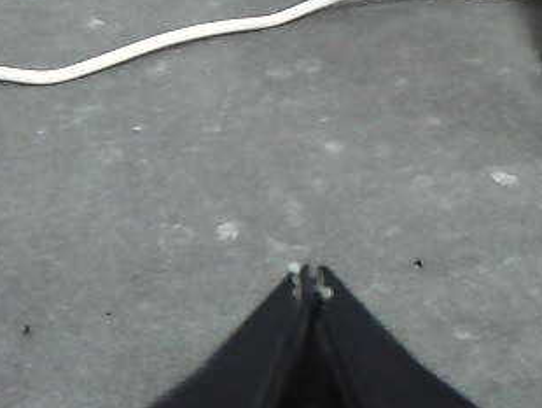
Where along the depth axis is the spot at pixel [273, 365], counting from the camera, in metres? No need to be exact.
0.10
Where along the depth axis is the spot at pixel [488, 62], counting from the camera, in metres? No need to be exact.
0.44
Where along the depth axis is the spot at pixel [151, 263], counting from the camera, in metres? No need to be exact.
0.32
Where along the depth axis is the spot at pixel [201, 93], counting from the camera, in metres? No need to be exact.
0.43
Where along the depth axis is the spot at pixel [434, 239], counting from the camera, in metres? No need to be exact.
0.32
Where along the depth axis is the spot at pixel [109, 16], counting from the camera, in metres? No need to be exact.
0.51
